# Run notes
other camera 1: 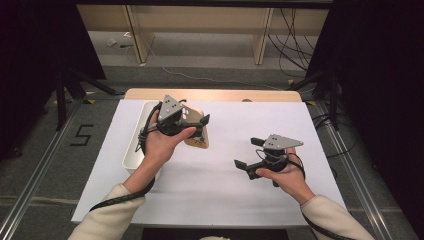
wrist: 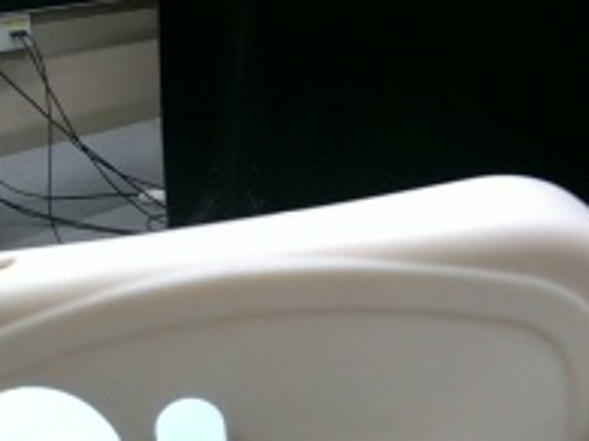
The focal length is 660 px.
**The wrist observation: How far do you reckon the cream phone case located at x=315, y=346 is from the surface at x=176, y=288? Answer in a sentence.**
Going straight from the cream phone case located at x=315, y=346 to the surface at x=176, y=288 covers 1.6 centimeters.

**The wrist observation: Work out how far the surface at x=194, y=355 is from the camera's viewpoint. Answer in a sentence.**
The camera sees the surface at x=194, y=355 at a depth of 6.5 centimeters.

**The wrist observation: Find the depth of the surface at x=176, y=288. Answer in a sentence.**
From the look of it, the surface at x=176, y=288 is 6.2 centimeters from the camera.

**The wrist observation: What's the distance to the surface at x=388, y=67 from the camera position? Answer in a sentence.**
The z-distance from the camera to the surface at x=388, y=67 is 124.0 centimeters.

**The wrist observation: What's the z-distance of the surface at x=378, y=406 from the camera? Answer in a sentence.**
Along the camera's viewing axis, the surface at x=378, y=406 is 7.3 centimeters out.

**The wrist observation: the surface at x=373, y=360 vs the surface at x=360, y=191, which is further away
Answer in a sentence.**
Of the surface at x=373, y=360 and the surface at x=360, y=191, the one sitting further away is the surface at x=360, y=191.

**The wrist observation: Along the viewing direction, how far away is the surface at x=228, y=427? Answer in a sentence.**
From where the picture was taken, the surface at x=228, y=427 is about 6.9 centimeters away.

